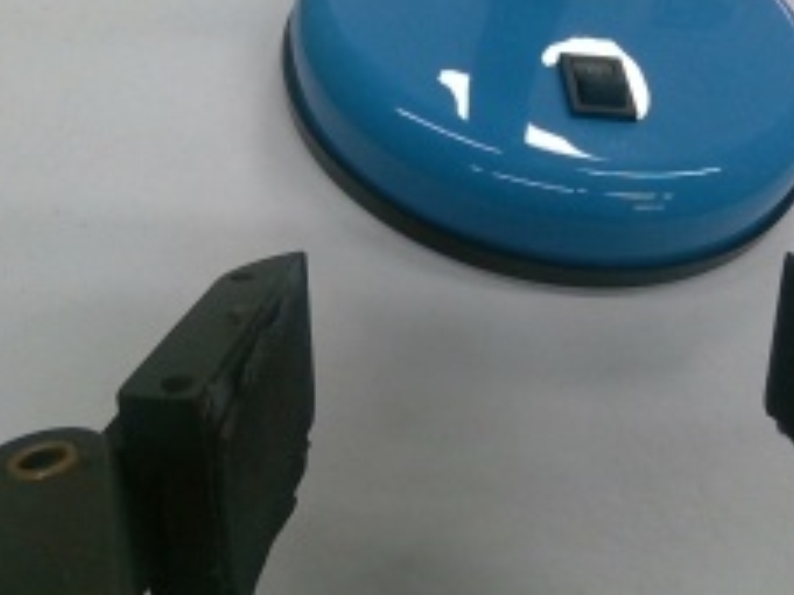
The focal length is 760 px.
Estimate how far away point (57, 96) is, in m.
0.181
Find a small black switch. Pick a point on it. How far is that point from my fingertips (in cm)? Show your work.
Where the fingertips would meet: pixel (534, 337), depth ≈ 11.2 cm
Small black switch: pixel (596, 82), depth ≈ 17.1 cm
Ahead = object depth − fingertip depth = 17.1 − 11.2 = 5.9 cm
Right of the fingertips ≈ 2.0 cm
Down from the fingertips ≈ -5.4 cm
Distance = √(ahead² + right² + down²) = √(5.9² + 2.0² + (-5.4)²) = 8.2 cm
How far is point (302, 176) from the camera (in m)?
0.177
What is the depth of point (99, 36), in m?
0.196
